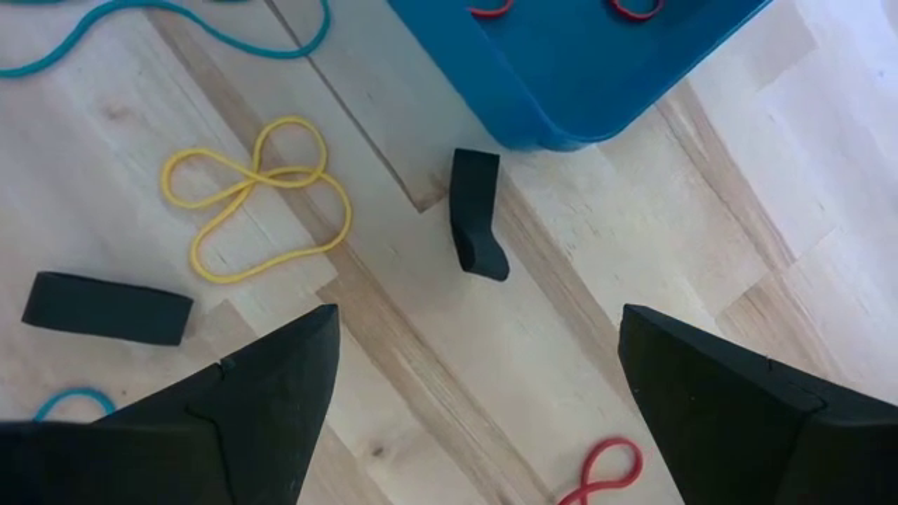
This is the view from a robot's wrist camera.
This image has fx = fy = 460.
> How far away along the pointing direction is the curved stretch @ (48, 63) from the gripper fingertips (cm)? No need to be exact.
10
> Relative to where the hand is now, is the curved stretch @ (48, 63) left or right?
left
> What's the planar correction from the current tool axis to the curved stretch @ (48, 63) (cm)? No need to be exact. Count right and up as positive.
-17, 6
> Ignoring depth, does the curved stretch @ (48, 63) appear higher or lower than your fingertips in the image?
higher
